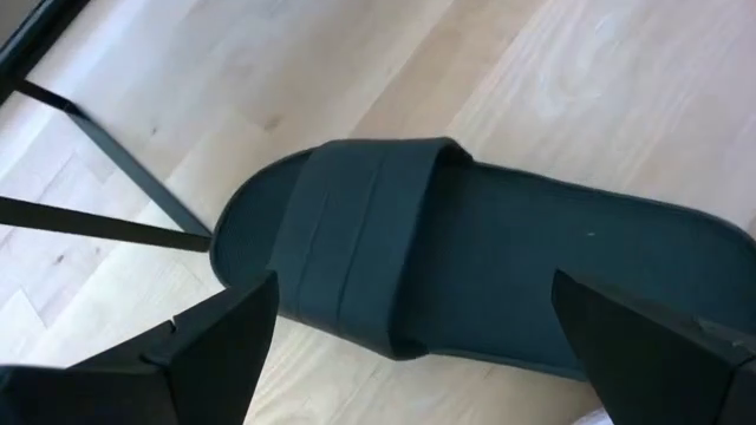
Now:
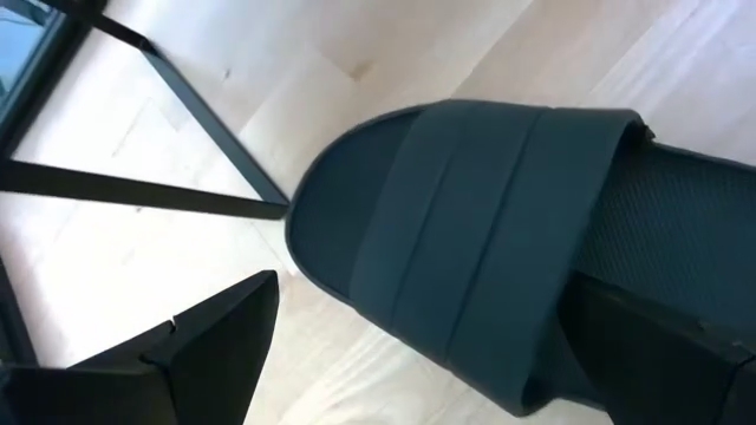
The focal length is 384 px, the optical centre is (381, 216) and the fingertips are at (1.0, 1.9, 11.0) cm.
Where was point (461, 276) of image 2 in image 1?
[343, 261]
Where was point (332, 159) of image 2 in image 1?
[248, 192]
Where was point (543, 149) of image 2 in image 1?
[391, 168]
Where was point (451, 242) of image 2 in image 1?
[335, 239]
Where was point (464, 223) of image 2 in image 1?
[343, 224]
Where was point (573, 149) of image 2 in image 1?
[409, 165]
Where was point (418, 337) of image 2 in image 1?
[316, 313]
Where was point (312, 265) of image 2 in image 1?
[233, 278]
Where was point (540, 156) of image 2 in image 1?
[389, 173]
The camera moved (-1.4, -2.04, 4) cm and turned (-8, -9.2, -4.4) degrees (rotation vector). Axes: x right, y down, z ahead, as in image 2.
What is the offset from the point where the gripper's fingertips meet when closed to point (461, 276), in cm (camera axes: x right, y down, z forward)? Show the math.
Match in image 1: (343, 261)
Lens distortion: small
Corrected for the turn = (343, 261) rotated by (8, 9.2, 4.4) degrees = (404, 206)
Parallax in y = 206 - 276 = -70 px
Pixels from centre = 206 - 216 = -10 px
Depth = (focal length · move down - pixels from centre · move ahead) / parallax = (384 · (-2.04) - (-10) · 4) / (-70) = (-783.36 - (-40)) / (-70) = -743.36 / (-70) = 10.6 cm
Right of the camera = (x - centre x) · depth / focal length = (461 - 381) · 10.6 / 384 = 2.2 cm
Down from the camera = (y - centre y) · depth / focal length = (276 - 216) · 10.6 / 384 = 1.7 cm
From the fingertips = (right, down, depth) - fingertips = (2.2, 1.7, 10.6) - (1.0, 1.9, 11.0) = (1.2, -0.2, -0.4) cm
Is that point where the fingertips would close? yes
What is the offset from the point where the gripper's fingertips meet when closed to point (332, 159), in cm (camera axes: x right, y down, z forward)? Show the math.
Match in image 1: (248, 192)
Lens distortion: small
Corrected for the turn = (248, 192) rotated by (8, 9.2, 4.4) degrees = (316, 132)
Parallax in y = 132 - 159 = -27 px
Pixels from centre = 132 - 216 = -84 px
Depth = (focal length · move down - pixels from centre · move ahead) / parallax = (384 · (-2.04) - (-84) · 4) / (-27) = (-783.36 - (-336)) / (-27) = -447.36 / (-27) = 16.6 cm
Right of the camera = (x - centre x) · depth / focal length = (332 - 381) · 16.6 / 384 = -2.1 cm
Down from the camera = (y - centre y) · depth / focal length = (159 - 216) · 16.6 / 384 = -2.5 cm
From the fingertips = (right, down, depth) - fingertips = (-2.1, -2.5, 16.6) - (1.0, 1.9, 11.0) = (-3.1, -4.4, 5.6) cm
Is that point where the fingertips would close? no
